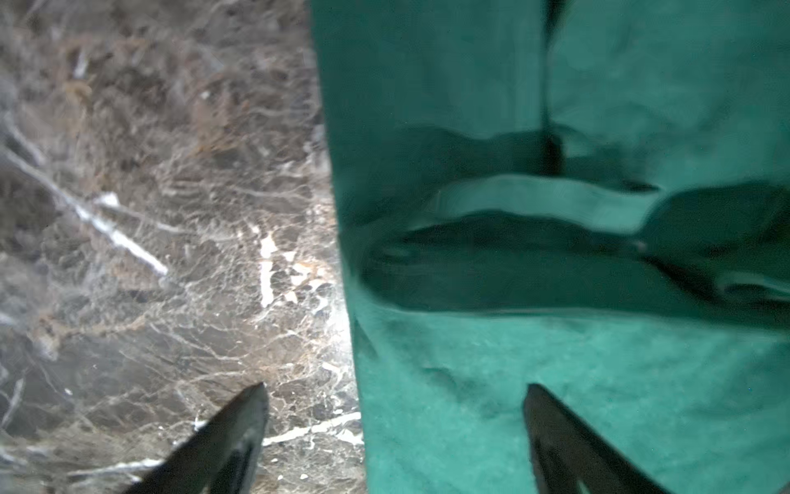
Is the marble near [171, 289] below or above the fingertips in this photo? Above
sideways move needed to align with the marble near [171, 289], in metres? 0.120 left
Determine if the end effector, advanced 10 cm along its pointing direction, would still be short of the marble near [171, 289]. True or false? False
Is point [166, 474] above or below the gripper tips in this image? Below
